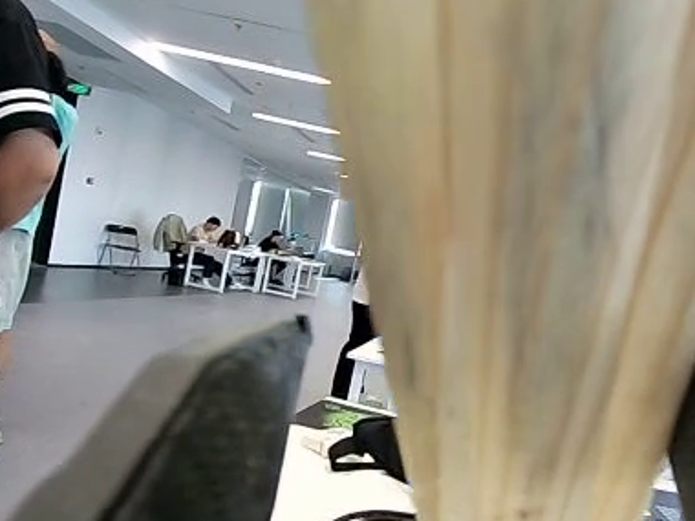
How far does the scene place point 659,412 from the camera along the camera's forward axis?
0.234 feet

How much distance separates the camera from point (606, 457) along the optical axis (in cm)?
7.4

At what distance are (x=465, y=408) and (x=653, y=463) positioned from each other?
33 millimetres

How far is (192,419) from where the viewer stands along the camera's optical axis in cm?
6.5

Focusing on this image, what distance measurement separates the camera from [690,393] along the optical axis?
68 millimetres

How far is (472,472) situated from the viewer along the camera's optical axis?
7.9 cm

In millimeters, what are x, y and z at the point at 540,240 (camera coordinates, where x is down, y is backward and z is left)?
(-2, -58, -21)

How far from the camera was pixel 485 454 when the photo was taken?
7.6cm

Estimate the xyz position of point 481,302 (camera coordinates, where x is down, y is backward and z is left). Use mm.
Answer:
(5, -64, -16)

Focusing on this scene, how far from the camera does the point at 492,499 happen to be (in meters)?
0.080

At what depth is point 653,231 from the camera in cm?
5.5

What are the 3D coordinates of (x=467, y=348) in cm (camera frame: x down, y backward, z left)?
(1.1, -7.0, -1.6)

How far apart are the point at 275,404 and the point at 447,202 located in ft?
0.138

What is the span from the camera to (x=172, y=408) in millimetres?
65
